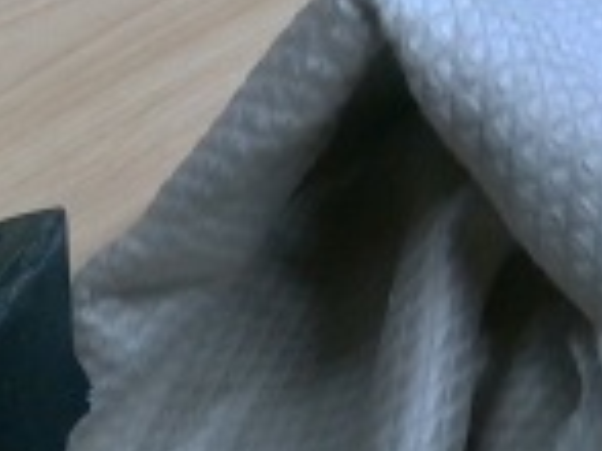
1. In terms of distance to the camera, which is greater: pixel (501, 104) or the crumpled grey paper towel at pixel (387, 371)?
The crumpled grey paper towel at pixel (387, 371) is the farther one.
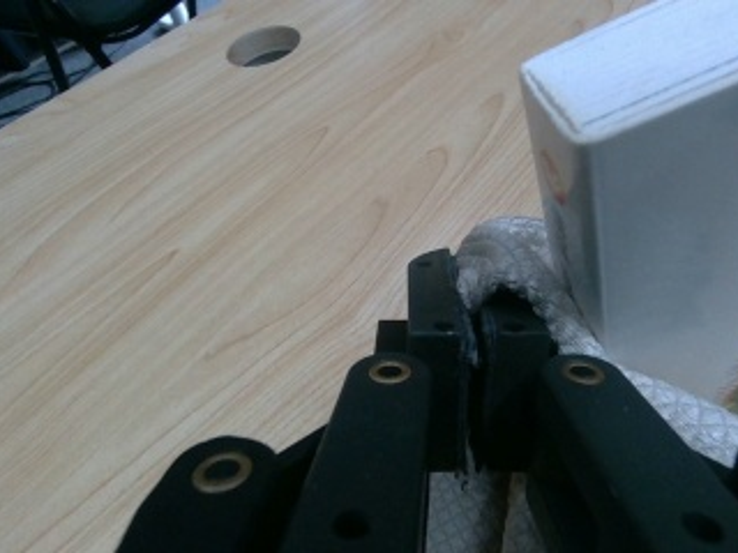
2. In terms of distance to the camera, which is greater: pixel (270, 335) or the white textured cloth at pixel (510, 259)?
Pixel (270, 335) is the farther one.
